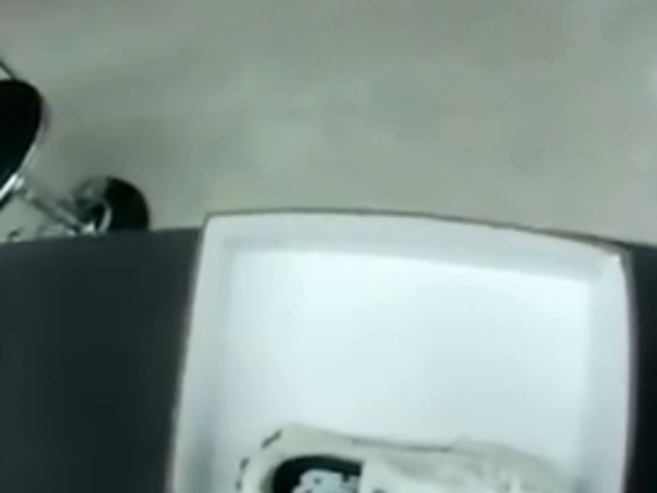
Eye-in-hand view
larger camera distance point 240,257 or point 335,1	point 335,1
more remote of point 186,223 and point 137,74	point 137,74
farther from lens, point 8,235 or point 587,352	point 8,235
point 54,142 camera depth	1.56 m
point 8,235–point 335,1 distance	1.32 m
